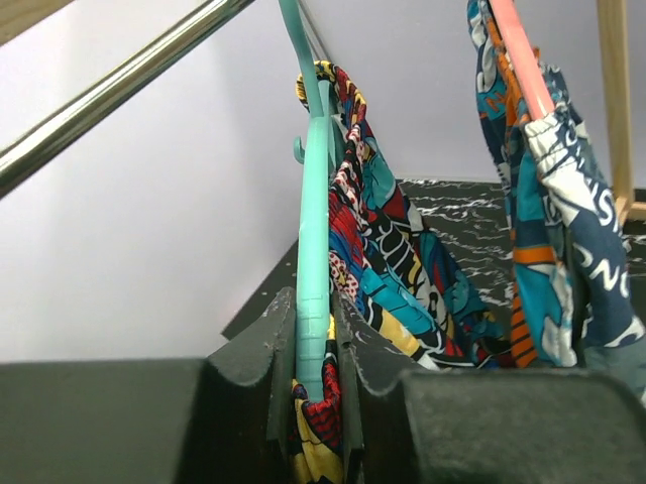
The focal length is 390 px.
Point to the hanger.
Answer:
[313,253]

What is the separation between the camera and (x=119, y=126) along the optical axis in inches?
25.51

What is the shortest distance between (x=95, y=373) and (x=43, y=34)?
0.730 m

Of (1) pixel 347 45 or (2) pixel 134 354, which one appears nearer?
(2) pixel 134 354

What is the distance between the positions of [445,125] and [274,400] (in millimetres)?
851

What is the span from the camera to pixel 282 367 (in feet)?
0.279

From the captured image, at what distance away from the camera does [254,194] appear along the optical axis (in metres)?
0.841

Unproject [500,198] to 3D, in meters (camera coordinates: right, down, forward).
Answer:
(0.349, -0.095, 0.777)

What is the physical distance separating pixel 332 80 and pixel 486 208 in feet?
2.166

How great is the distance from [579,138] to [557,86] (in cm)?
4.2

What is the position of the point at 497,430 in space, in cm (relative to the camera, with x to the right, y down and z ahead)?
(1.4, 1.5, 3.1)

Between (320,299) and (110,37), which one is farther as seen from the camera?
(110,37)

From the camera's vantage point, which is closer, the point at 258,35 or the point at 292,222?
the point at 258,35

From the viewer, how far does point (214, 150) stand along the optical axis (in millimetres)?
764

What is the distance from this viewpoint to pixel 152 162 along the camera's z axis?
69.2 centimetres

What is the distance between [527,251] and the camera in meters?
0.247

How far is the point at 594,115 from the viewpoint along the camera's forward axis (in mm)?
639

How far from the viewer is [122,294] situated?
2.274 ft
